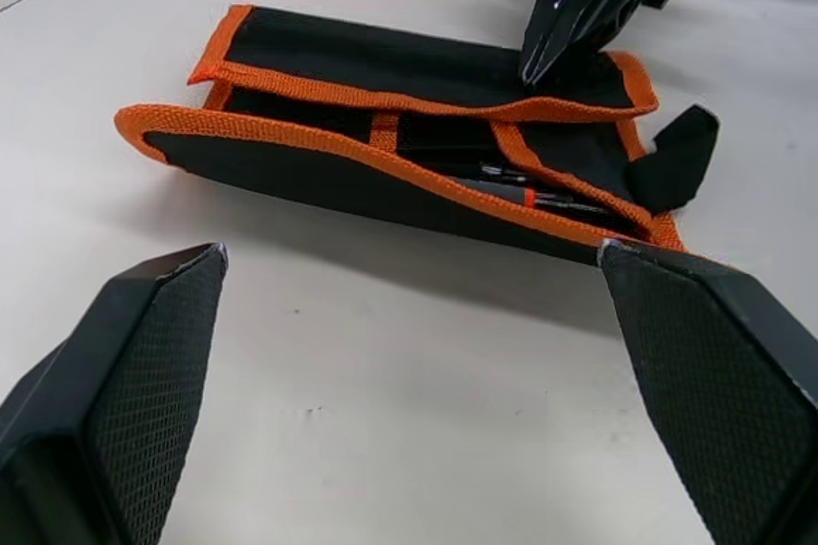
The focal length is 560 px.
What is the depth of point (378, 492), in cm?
12.8
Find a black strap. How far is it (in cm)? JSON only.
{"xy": [663, 178], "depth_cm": 19.1}
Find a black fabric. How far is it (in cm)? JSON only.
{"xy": [374, 58], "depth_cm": 22.0}
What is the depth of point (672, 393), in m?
0.079
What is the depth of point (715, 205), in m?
0.191
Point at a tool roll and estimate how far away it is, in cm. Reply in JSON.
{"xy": [399, 127], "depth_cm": 20.0}
